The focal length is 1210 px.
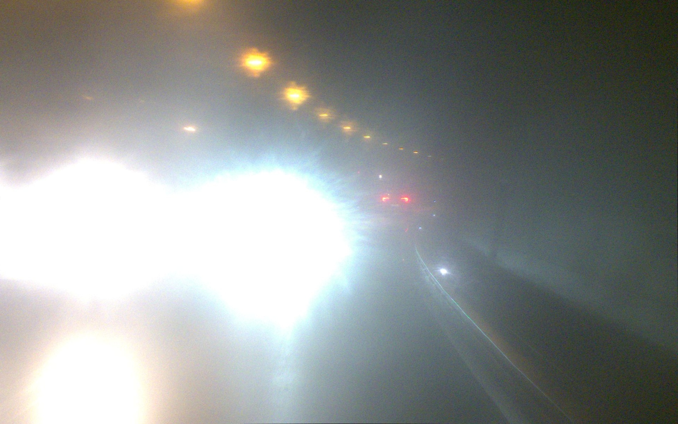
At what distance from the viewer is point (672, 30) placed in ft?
35.6

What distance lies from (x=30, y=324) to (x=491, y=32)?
1076cm

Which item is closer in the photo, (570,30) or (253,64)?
(570,30)

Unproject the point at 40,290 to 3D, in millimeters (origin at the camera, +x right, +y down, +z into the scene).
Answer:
(-3876, 1073, 15819)

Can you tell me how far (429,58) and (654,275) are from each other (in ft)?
67.7

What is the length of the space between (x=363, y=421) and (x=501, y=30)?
13927mm

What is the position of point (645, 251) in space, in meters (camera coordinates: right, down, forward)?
(2.89, 0.41, 11.32)

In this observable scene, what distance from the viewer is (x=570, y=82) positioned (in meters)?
16.3

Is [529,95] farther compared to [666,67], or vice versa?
[529,95]

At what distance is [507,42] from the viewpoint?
20.8 meters

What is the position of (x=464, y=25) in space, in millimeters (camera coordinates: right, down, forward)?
(2607, -3689, 24725)

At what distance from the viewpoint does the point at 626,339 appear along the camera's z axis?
1161cm

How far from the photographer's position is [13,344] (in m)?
15.8

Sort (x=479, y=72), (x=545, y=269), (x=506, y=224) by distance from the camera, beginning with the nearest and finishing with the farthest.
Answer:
(x=545, y=269) < (x=506, y=224) < (x=479, y=72)

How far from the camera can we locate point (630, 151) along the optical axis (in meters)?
12.7

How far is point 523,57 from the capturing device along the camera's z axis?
20096 millimetres

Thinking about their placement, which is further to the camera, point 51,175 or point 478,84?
point 478,84

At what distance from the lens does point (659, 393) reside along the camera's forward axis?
28.2 feet

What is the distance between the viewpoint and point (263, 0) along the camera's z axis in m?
22.4

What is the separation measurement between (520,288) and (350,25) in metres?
9.36

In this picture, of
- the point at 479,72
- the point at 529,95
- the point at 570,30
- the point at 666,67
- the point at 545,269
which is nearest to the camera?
the point at 666,67

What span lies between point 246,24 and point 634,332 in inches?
622

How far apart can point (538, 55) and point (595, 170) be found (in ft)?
11.7
